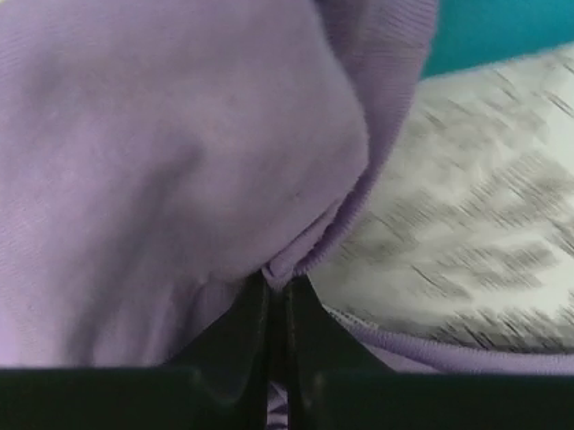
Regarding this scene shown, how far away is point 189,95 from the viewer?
110 millimetres

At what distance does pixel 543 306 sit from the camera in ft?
0.48

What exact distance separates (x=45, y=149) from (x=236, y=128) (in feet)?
0.13

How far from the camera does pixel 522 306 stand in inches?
5.78

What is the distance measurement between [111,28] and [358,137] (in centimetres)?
5.4

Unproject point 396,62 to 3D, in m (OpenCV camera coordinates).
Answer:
(0.024, -0.034, 0.117)

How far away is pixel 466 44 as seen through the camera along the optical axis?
12.0 centimetres

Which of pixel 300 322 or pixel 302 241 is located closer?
pixel 300 322

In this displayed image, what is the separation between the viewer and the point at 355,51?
117 millimetres

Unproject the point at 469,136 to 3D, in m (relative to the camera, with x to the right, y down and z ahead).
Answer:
(0.044, -0.019, 0.130)

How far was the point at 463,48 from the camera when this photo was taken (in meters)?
0.12

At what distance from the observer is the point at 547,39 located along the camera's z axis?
118 mm

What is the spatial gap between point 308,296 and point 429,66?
0.06 meters

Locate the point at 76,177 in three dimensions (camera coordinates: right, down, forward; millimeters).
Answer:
(-44, -8, 113)

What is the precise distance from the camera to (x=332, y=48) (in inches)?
4.62

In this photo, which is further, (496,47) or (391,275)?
(391,275)

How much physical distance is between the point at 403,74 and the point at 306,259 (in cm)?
5.0

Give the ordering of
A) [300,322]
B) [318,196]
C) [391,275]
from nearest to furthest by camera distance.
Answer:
1. [300,322]
2. [318,196]
3. [391,275]

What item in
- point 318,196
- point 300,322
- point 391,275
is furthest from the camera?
point 391,275

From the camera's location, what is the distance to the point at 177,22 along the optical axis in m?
0.10

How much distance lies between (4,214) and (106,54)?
0.134 ft

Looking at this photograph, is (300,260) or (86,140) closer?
(86,140)

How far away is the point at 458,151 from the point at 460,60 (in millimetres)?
22
